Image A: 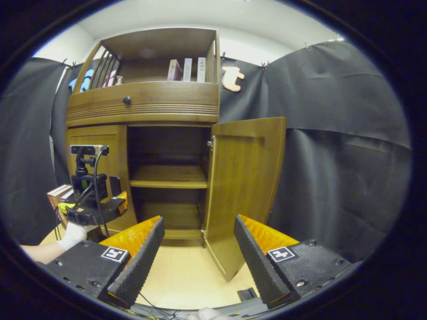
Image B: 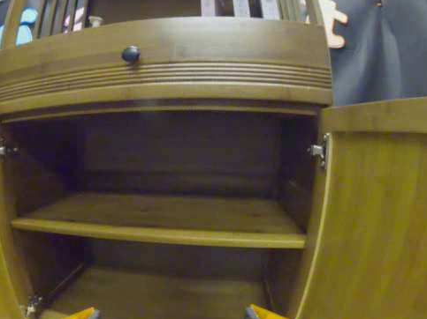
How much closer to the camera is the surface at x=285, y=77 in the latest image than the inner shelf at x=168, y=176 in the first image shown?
0.144 m
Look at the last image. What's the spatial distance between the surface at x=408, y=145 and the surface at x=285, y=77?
about 0.223 m
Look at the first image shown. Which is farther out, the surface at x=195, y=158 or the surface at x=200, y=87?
the surface at x=195, y=158
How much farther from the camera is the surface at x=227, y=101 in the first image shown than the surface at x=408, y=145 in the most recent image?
0.803 m
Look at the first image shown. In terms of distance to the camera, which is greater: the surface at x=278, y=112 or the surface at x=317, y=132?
the surface at x=278, y=112
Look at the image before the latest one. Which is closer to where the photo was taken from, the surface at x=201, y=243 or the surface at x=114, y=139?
the surface at x=114, y=139
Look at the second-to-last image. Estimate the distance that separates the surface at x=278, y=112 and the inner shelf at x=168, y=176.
about 0.942 m
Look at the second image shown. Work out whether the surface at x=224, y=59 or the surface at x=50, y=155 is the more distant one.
the surface at x=50, y=155
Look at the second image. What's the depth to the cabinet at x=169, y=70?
about 0.395 m
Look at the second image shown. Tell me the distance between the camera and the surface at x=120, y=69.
about 0.396 m
